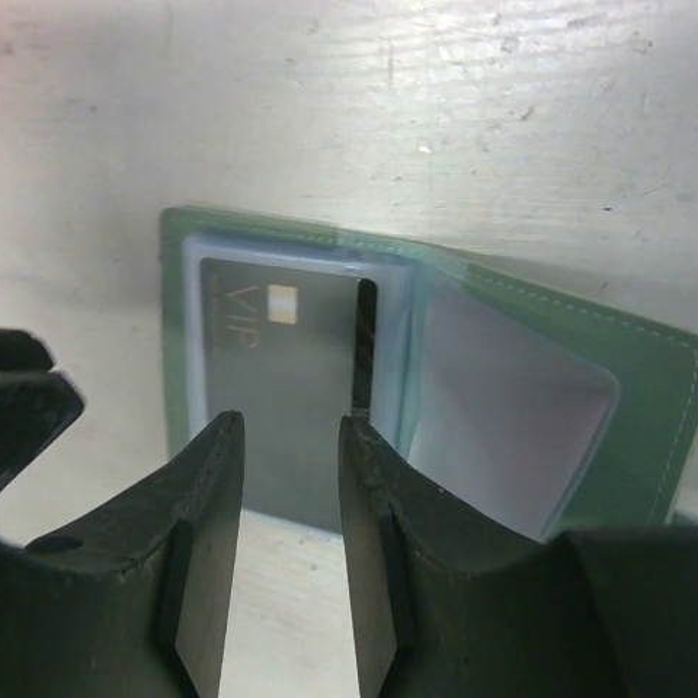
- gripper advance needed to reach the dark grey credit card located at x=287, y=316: 41mm
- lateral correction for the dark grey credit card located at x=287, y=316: Left 1mm
